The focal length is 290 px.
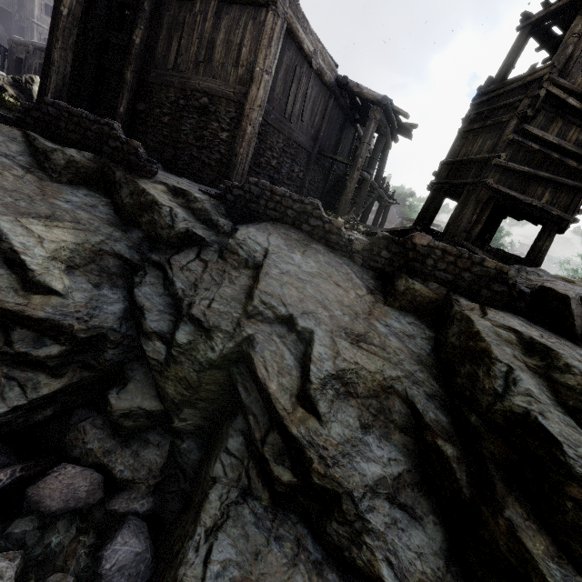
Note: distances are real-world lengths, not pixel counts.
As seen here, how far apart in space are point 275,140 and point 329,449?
380 inches

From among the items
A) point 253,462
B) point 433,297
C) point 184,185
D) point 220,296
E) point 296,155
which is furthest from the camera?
point 296,155

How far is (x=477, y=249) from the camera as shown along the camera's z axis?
33.8 feet

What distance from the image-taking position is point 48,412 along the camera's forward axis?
4762mm

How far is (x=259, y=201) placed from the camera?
6598mm

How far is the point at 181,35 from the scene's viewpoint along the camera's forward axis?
9.02 m

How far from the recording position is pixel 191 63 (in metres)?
8.97

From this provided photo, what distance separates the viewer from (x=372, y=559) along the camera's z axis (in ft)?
11.5

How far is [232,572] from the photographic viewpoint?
334cm

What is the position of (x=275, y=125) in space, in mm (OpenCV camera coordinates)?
(-499, -5490, 9680)

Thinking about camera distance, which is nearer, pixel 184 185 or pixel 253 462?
pixel 253 462

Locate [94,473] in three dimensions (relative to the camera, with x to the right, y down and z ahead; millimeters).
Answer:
(-3079, 2851, 4551)

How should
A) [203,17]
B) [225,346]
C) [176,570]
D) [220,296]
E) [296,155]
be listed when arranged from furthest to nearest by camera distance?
[296,155]
[203,17]
[220,296]
[225,346]
[176,570]

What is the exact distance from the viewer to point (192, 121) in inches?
362

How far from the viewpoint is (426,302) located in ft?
18.2

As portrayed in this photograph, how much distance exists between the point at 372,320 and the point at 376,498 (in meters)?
2.59

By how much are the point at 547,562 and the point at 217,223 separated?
22.7 feet

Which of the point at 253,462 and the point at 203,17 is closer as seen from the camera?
the point at 253,462

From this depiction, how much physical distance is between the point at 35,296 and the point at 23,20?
39.4 m

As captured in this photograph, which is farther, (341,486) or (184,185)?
(184,185)

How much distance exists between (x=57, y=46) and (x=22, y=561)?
1131cm

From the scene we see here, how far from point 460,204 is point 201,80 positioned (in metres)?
9.67

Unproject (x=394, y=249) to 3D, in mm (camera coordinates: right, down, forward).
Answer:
(2070, -830, 5836)
